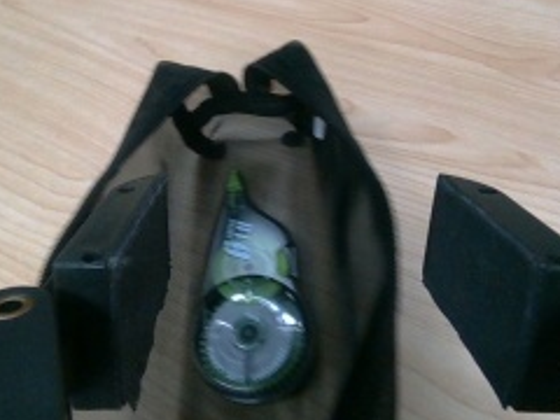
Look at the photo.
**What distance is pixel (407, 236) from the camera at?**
About 225 millimeters.

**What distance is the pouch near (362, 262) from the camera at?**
About 218 millimeters.

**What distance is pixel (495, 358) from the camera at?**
About 83 millimeters.

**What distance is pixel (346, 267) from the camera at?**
About 220 millimeters.

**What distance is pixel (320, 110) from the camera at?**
About 190 millimeters.

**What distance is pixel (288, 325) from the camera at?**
About 195 millimeters.

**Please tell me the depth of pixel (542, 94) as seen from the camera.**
About 253 millimeters.

